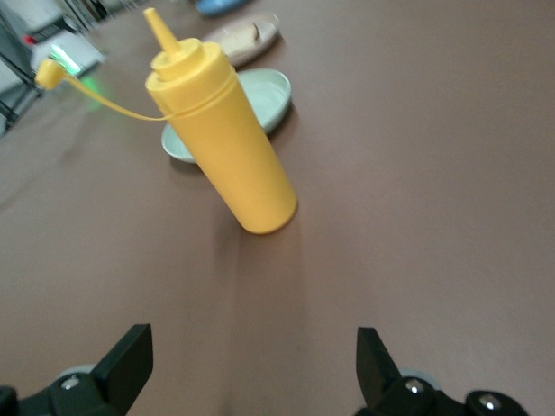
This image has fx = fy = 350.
Estimate depth: the spot at pixel <258, 373>. Measure in centimetres.
~25.1 centimetres
Along the viewing direction, how far away is the spot at pixel <371, 304> in centimetres?
~25.3 centimetres
I'd like the distance from the camera to the spot at pixel <326, 74>. Measure in centimetres.
~50.7 centimetres
Estimate the distance that separates the spot at pixel <143, 375> and the spot at pixel <213, 321>. Measure in centimetres.
~15.6 centimetres
From the camera, how far is the spot at pixel <143, 375> in centimetres?
~14.2 centimetres
